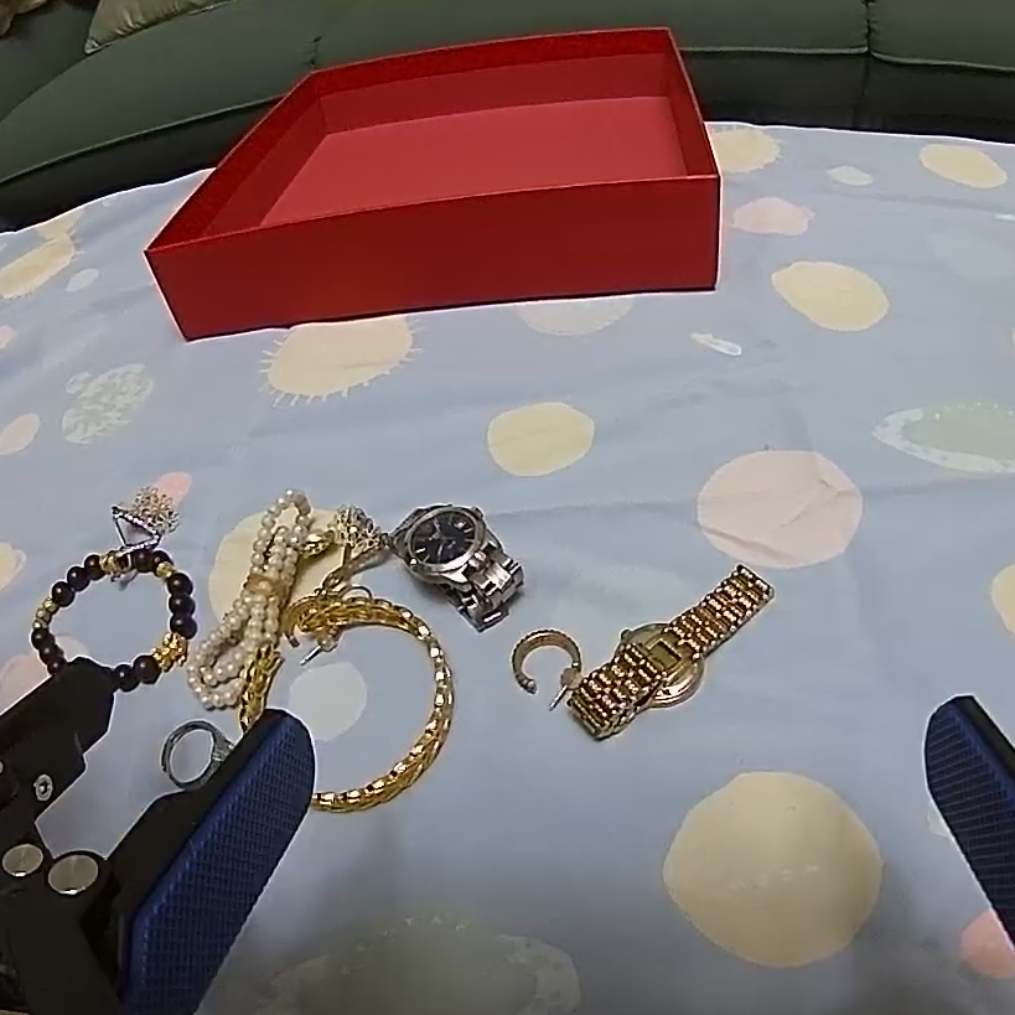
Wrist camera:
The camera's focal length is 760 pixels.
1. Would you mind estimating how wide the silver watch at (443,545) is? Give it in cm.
Close to 2.1cm.
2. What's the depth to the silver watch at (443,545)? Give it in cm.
I'd say 20.2cm.
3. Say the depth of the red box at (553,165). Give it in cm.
Around 39.0cm.
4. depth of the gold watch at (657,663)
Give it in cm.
Looks like 18.7cm.
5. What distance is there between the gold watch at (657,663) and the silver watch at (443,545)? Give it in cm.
Around 6.5cm, point to point.
